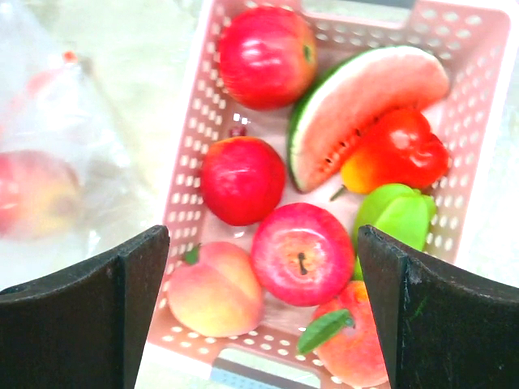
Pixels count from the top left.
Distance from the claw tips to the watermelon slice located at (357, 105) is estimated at 6 inches.
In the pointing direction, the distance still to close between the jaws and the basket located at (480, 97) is 4 inches.
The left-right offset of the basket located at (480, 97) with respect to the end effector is 6 inches to the right.
